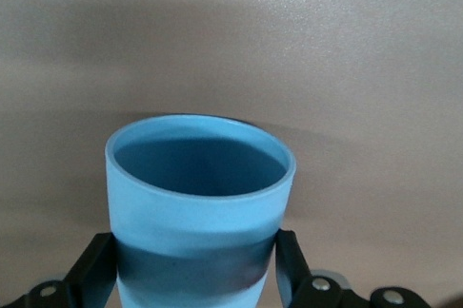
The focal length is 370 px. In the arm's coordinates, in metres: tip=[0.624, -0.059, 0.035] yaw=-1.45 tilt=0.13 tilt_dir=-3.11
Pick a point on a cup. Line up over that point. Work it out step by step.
Cup: pixel (199, 183)
Going straight down, the gripper lands at: (195, 245)
Gap right in the image ~ 0.001 m
Gap up in the image ~ 0.015 m
Image right, in the arm's axes = (cos(yaw), sin(yaw)) = (cos(-1.45), sin(-1.45)) = (0.121, -0.993)
Image up, in the arm's axes = (-sin(yaw), cos(yaw)) = (0.993, 0.121)
Move = gap right * image right + gap up * image up = 0.001 * (0.121, -0.993) + 0.015 * (0.993, 0.121) = (0.015, 0.001) m
Goal = tip + move = (0.624, -0.059) + (0.015, 0.001) = (0.639, -0.058) m
Distance to move = sqrt(0.015**2 + 0.001**2) = 0.015 m
Lined up before the move (within 0.02 m)? 0.015 < 0.02, so yes
